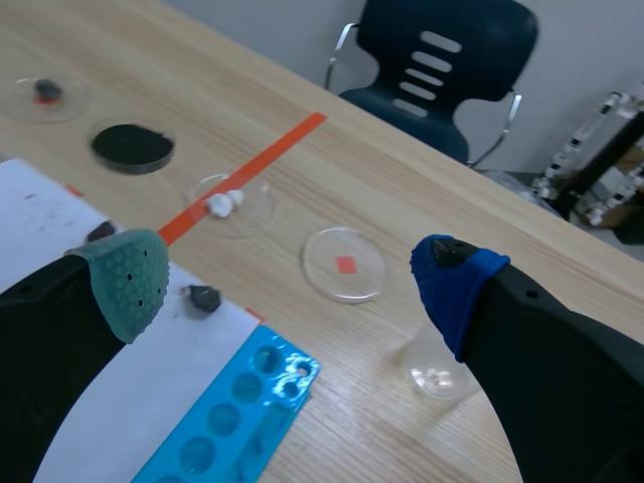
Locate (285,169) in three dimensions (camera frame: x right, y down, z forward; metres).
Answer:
(-0.052, -0.085, 0.480)

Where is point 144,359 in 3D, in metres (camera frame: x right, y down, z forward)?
(-0.142, 0.093, 0.302)

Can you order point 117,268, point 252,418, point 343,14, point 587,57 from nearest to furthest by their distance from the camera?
point 117,268 < point 252,418 < point 343,14 < point 587,57

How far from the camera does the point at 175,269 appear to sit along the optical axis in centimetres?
35.7

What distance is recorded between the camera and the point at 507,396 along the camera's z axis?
0.088m

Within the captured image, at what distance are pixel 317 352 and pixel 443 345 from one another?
110mm

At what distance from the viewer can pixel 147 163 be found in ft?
1.388

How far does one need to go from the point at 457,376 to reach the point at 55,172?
1.383 ft

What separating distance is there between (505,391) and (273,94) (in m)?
0.560

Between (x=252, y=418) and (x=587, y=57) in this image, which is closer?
(x=252, y=418)

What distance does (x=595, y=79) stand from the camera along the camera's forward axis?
147.5 centimetres

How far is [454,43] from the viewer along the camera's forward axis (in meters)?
1.051

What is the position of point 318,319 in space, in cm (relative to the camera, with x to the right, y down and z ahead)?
(-0.9, 7.4, 36.4)

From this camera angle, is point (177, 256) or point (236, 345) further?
point (177, 256)

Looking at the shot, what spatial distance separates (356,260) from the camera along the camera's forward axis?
1.371 feet

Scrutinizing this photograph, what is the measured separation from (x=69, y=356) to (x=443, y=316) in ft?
0.305

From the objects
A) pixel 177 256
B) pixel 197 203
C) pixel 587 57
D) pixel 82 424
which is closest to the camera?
pixel 82 424

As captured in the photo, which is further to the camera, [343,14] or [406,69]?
[343,14]

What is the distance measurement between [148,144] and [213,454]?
1.151 ft

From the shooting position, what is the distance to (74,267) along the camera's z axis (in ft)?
0.286

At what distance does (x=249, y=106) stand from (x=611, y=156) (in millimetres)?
1617

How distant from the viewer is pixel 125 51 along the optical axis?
1.799 feet

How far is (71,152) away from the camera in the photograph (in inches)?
16.30
